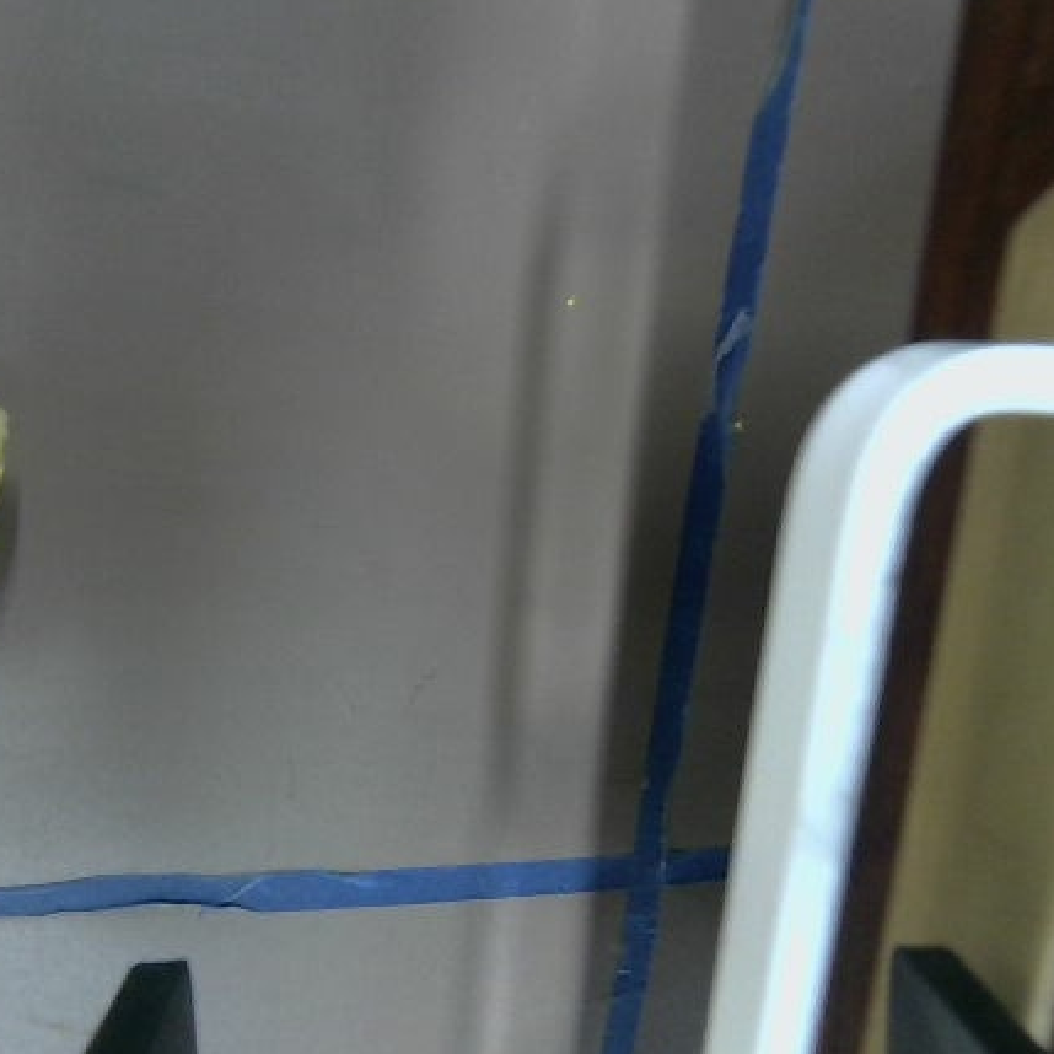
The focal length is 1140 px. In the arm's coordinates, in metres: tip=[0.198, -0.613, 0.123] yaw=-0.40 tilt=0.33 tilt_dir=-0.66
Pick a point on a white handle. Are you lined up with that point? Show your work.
White handle: at (831, 713)
Going straight down, the gripper lands at: (340, 720)
Gap right in the image ≈ 0.027 m
Gap up in the image ≈ 0.045 m
Image right, in the arm's axes = (cos(yaw), sin(yaw)) = (cos(-0.40), sin(-0.40)) = (0.921, -0.389)
Image up, in the arm's axes = (-sin(yaw), cos(yaw)) = (0.389, 0.921)
Move = gap right · image right + gap up · image up = 0.027 · (0.921, -0.389) + 0.045 · (0.389, 0.921) = (0.042, 0.031) m
Goal = tip + move = (0.198, -0.613) + (0.042, 0.031) = (0.240, -0.582) m
Length of the move = √(0.042² + 0.031²) = 0.052 m
Lined up (within 0.02 m)? 0.052 ≥ 0.02, so no
